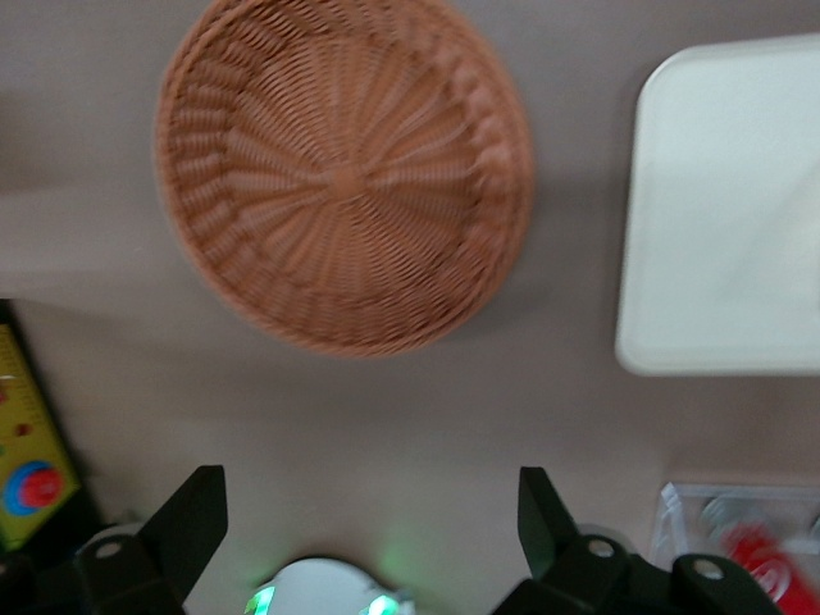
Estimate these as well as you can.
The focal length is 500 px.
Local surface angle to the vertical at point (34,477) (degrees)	3
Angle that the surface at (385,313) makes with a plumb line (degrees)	41
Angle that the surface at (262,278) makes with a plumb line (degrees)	35
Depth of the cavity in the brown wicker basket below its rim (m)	0.05
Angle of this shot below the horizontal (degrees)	64
